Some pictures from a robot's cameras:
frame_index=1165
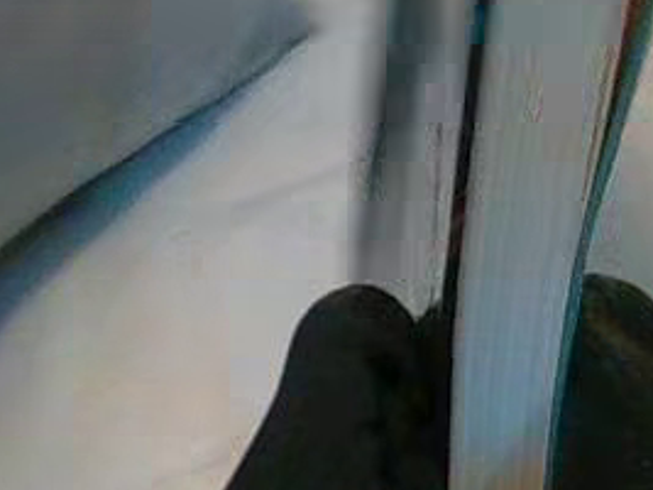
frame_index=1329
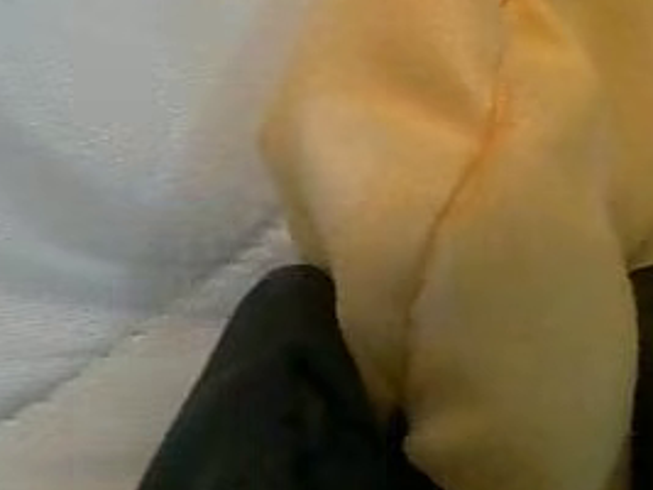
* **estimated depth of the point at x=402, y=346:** 70 mm
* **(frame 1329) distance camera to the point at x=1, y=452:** 94 mm
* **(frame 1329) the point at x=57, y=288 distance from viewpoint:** 97 mm
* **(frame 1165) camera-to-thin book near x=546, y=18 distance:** 60 mm
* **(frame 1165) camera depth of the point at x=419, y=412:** 72 mm
